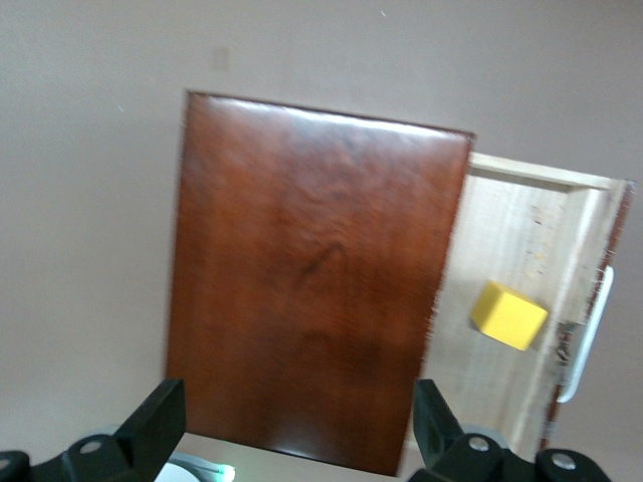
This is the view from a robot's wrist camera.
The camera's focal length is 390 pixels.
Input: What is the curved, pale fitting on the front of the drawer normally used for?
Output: Pulling the drawer open and closed.
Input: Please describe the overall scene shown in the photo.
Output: A small piece of wooden furniture with a glossy reddish-brown top stands on a plain grey surface, with its drawer pulled open. A yellow object lies inside the pale drawer, and the black fingers of a gripper are visible along the bottom edge.
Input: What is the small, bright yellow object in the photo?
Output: It is a plain yellow block.
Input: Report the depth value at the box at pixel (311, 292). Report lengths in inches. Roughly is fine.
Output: 14 inches.
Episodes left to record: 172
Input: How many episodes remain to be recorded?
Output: 172 episodes.
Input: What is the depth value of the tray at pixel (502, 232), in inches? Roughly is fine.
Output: 17 inches.
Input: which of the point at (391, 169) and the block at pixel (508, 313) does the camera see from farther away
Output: The block at pixel (508, 313).
